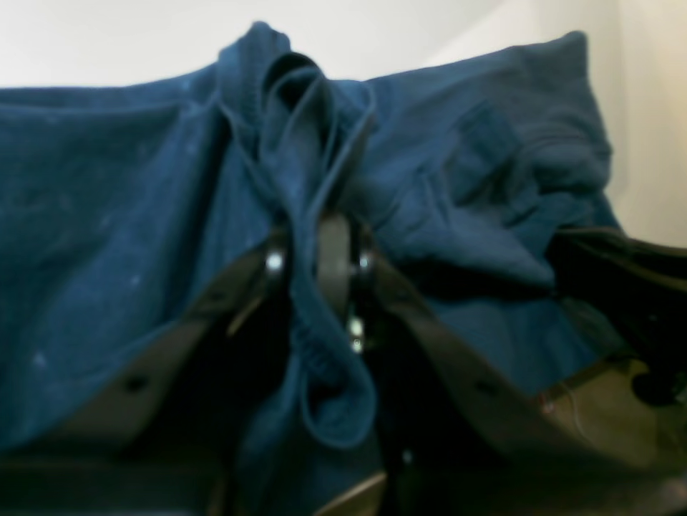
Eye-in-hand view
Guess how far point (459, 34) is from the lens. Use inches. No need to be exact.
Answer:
10
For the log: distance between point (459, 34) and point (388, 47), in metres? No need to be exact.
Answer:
0.06
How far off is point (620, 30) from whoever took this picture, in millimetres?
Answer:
364
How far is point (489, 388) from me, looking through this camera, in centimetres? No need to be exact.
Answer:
6
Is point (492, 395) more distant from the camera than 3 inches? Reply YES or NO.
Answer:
NO
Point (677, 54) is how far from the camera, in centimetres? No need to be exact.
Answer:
40
